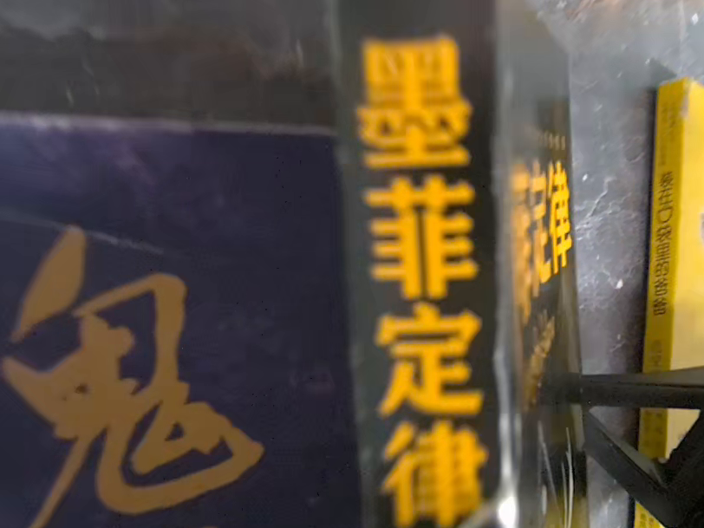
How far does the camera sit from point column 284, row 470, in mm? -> Close to 114 millimeters.
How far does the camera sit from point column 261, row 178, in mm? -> Close to 105 millimeters.
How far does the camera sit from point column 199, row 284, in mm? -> Close to 105 millimeters.
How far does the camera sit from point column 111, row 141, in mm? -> Close to 97 millimeters.
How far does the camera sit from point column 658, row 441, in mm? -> Close to 221 millimeters.
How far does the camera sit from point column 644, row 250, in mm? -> Close to 238 millimeters.
